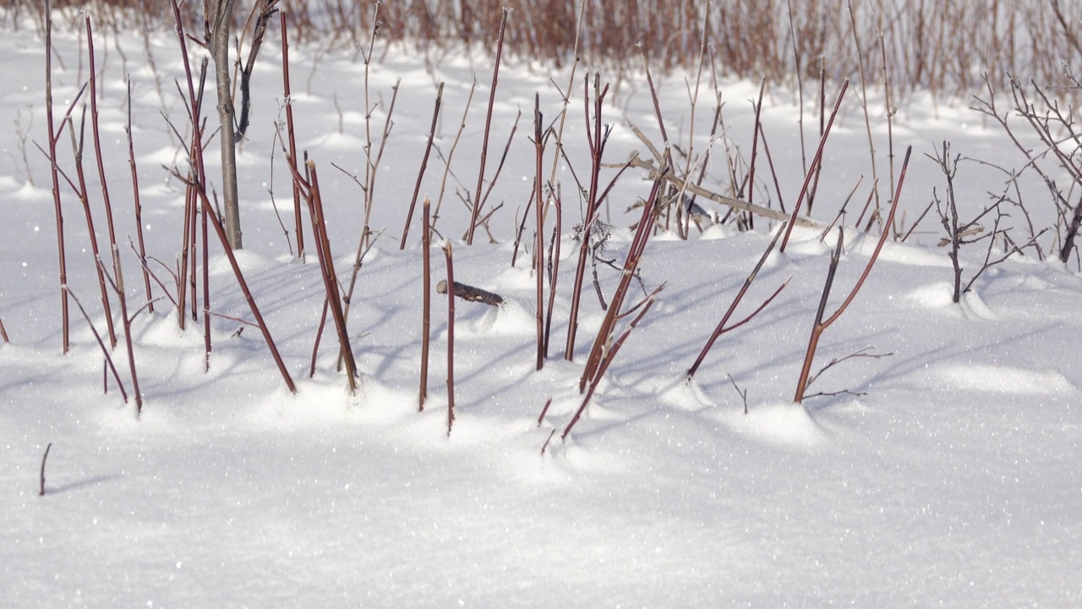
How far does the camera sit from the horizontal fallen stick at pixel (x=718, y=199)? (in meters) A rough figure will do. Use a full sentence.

The horizontal fallen stick at pixel (x=718, y=199) has a depth from the camera of 4.0 meters.

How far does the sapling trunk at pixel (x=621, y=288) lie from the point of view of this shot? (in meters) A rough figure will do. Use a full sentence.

The distance between the lens and the sapling trunk at pixel (x=621, y=288) is 2.6 meters.

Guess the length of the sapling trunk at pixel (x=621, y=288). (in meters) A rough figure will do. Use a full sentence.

The object referred to as the sapling trunk at pixel (x=621, y=288) is roughly 0.5 meters long.

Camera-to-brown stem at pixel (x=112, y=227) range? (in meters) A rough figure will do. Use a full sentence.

The brown stem at pixel (x=112, y=227) sits 2.9 meters from the camera.

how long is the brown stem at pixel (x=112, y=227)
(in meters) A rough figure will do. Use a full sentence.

In real life, the brown stem at pixel (x=112, y=227) is about 0.8 meters long.

